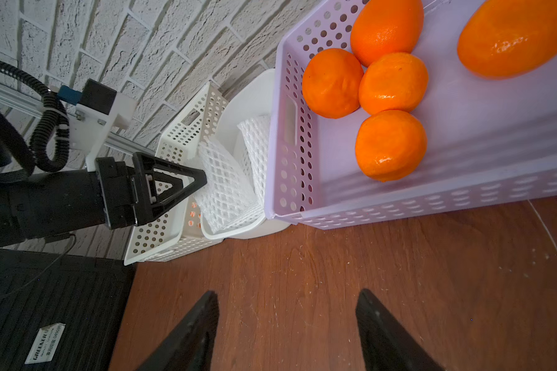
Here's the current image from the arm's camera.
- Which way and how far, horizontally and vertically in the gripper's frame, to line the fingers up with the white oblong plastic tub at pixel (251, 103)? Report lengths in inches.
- 2.7 inches to the left and 1.6 inches up.
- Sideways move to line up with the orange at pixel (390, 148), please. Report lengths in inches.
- 3.4 inches to the right.
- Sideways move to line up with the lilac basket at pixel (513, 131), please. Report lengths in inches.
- 6.8 inches to the right.
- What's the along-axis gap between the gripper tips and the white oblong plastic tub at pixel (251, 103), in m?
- 0.334 meters.
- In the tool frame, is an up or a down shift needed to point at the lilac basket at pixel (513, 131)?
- Up.
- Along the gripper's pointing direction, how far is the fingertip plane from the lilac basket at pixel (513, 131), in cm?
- 10.0 centimeters.
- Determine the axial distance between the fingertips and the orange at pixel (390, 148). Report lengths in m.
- 0.110 meters.
